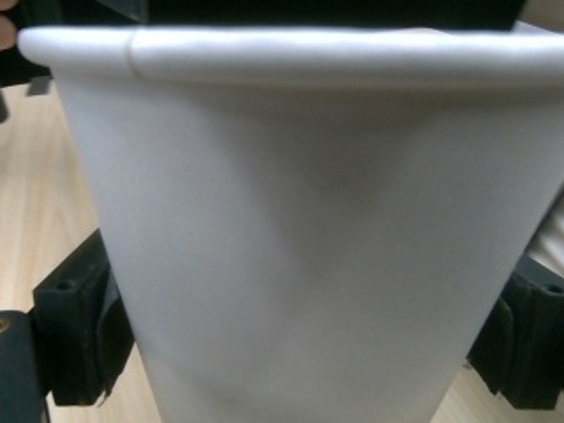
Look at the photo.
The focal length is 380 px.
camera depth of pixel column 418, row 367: 0.064 meters
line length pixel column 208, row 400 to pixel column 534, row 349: 0.057 meters
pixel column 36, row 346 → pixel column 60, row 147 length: 0.294 meters
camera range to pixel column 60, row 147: 0.302 meters
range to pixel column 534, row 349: 0.070 meters
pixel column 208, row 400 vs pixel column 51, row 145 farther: pixel column 51, row 145
